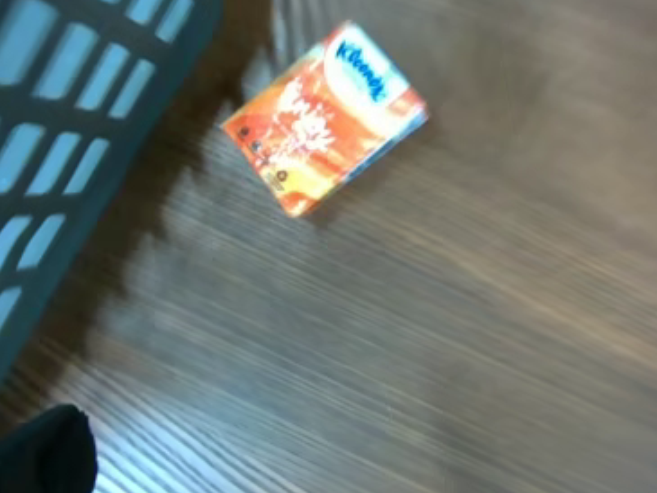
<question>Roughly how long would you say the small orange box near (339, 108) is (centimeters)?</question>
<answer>It comes to about 7.2 cm.</answer>
